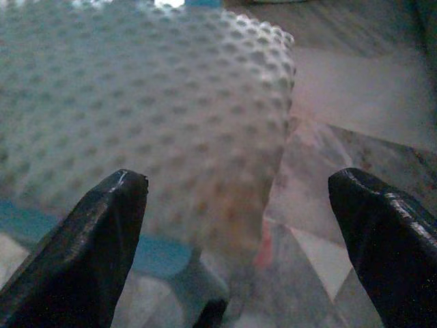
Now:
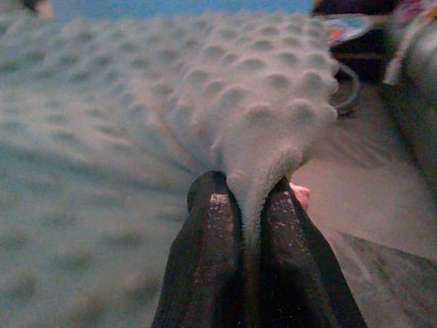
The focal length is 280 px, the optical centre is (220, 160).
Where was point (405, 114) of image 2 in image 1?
out of view
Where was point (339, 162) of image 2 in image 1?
[339, 51]
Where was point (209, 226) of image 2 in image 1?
moved
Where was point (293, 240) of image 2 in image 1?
on the gripper
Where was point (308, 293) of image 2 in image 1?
on the gripper
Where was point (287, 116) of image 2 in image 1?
moved
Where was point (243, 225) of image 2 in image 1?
moved
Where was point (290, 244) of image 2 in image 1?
on the gripper
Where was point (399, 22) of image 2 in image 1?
out of view
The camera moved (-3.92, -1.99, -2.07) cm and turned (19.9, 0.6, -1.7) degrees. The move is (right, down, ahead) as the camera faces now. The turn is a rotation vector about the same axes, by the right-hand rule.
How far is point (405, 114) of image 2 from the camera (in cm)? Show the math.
In image 1: out of view, so can't triangulate
Estimated depth ≈ 92.5 cm
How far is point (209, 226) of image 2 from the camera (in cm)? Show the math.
In image 1: it moved, so can't triangulate
Estimated depth ≈ 6.1 cm
